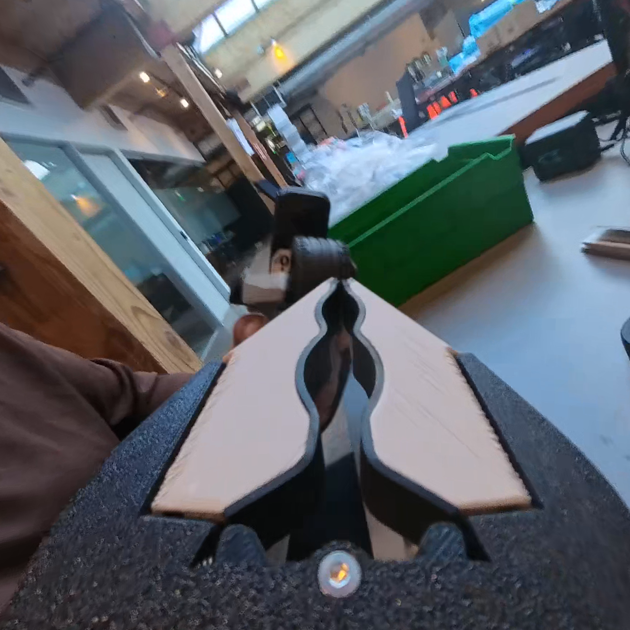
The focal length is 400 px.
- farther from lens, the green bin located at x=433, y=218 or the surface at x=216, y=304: surface at x=216, y=304
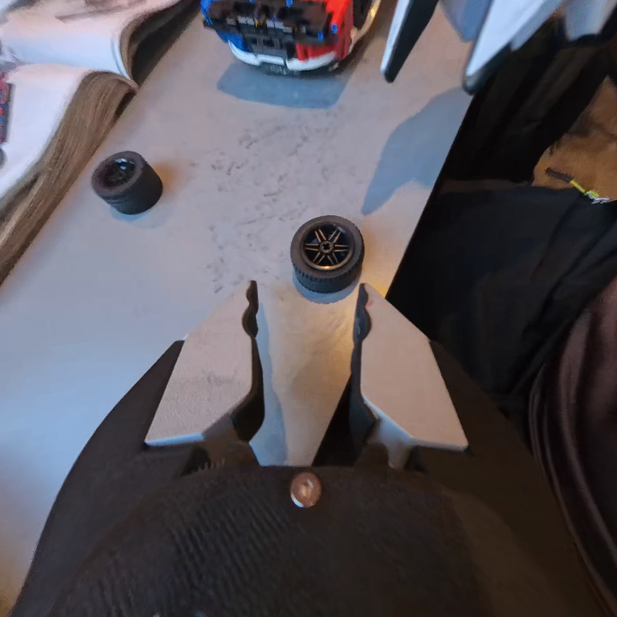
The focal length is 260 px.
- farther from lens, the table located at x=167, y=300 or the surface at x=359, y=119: surface at x=359, y=119
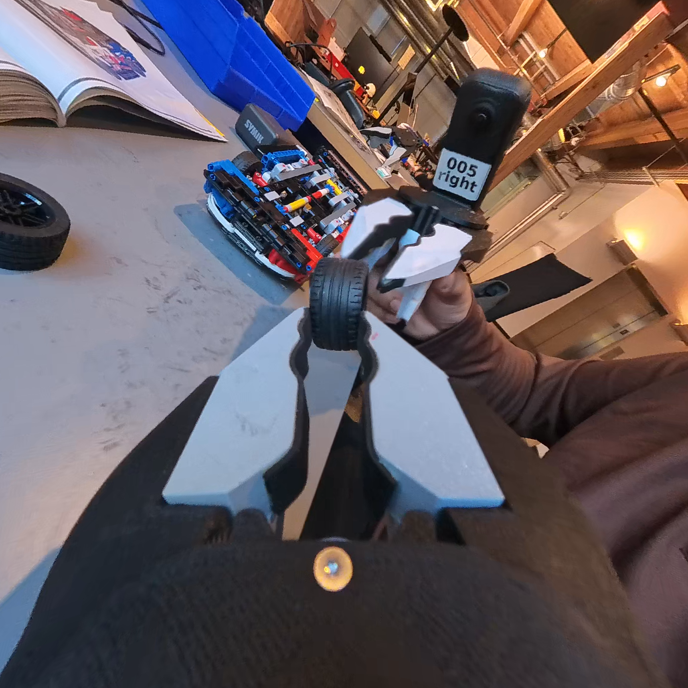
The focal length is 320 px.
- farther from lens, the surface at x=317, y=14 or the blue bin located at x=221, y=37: surface at x=317, y=14
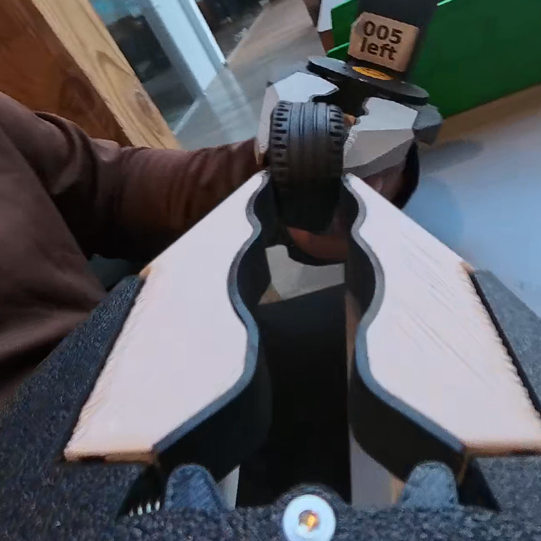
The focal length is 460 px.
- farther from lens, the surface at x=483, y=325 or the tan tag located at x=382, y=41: tan tag located at x=382, y=41
